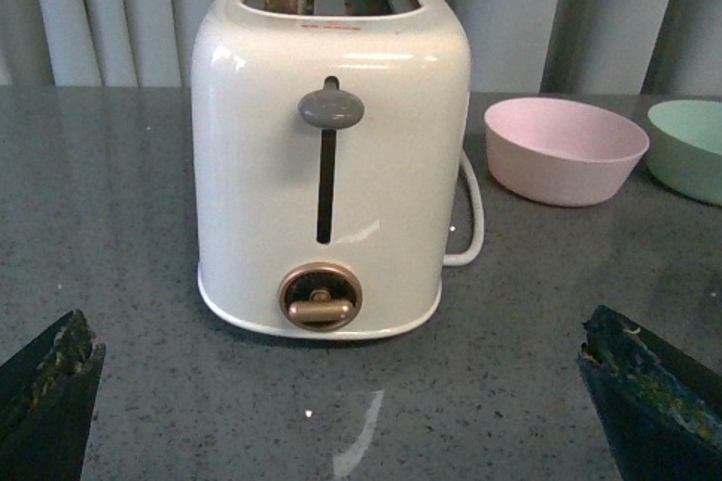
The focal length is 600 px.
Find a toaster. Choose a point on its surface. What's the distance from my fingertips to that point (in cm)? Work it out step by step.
Where the fingertips would meet: pixel (327, 317), depth ~ 10.2 cm
Toaster: pixel (329, 109), depth ~ 21.2 cm
Ahead = object depth - fingertip depth = 21.2 - 10.2 = 11.0 cm
Right of the fingertips ~ 1.1 cm
Down from the fingertips ~ -5.1 cm
Straight-line distance = sqrt(ahead**2 + right**2 + down**2) = sqrt(11.0**2 + 1.1**2 + (-5.1)**2) = 12.2 cm
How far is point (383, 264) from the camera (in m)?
0.273
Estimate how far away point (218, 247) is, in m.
0.285
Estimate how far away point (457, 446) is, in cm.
25.7
